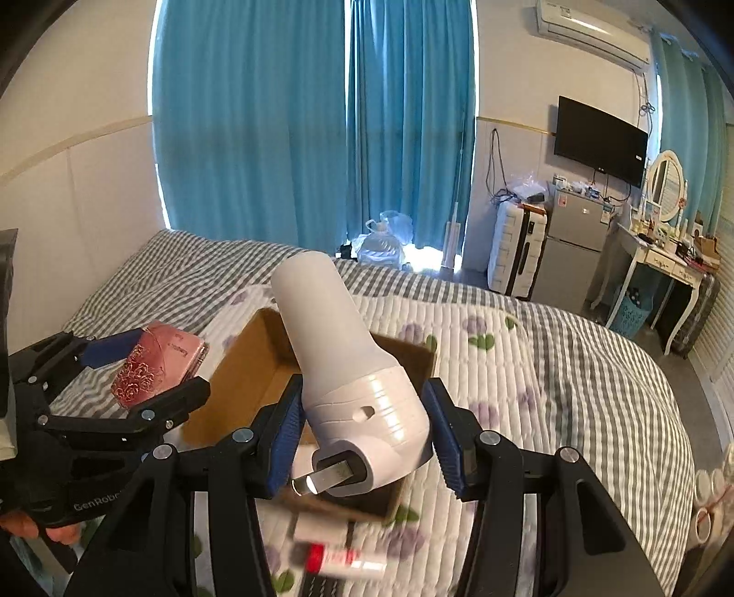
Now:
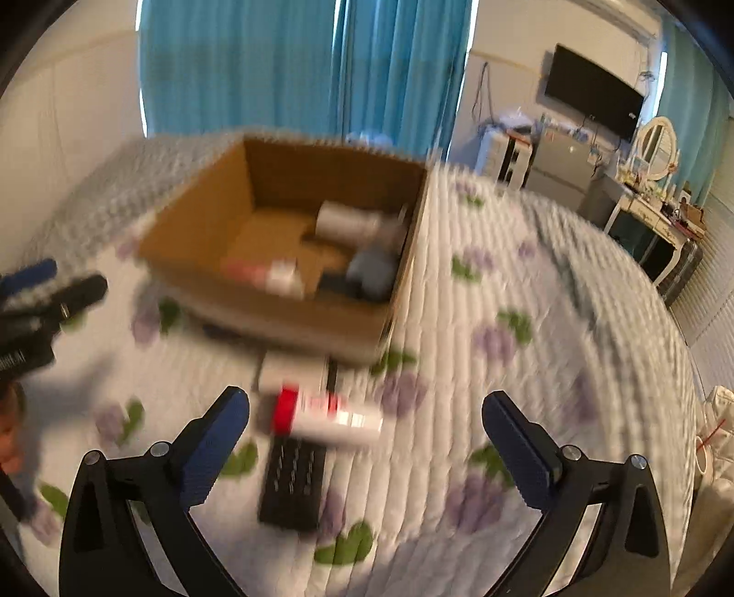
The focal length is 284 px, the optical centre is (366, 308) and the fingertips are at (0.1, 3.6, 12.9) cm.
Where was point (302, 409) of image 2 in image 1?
[326, 562]
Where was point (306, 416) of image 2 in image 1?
[329, 566]
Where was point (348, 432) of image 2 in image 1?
[361, 573]
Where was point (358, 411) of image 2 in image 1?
[369, 559]
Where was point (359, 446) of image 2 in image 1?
[370, 579]
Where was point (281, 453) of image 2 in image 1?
[311, 585]
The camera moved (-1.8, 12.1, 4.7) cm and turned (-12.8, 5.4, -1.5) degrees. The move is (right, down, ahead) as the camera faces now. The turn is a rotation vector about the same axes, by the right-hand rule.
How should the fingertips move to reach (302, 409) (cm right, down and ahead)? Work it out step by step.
In image 1: (326, 562)
Lens distortion: too large to triangulate
Estimated depth ≈ 17.3 cm
Right of the camera ≈ -4.2 cm
Down from the camera ≈ 6.5 cm
From the fingertips = (right, down, depth) - fingertips = (-4.2, 6.5, 17.3) - (0.1, 3.6, 12.9) = (-4.3, 2.9, 4.4) cm
Between the fingers? no
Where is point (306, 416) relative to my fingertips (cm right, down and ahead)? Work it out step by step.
In image 1: (329, 566)
Lens distortion: too large to triangulate
Estimated depth ≈ 17.1 cm
Right of the camera ≈ -3.9 cm
Down from the camera ≈ 7.0 cm
From the fingertips = (right, down, depth) - fingertips = (-3.9, 7.0, 17.1) - (0.1, 3.6, 12.9) = (-4.0, 3.4, 4.2) cm
Between the fingers? no
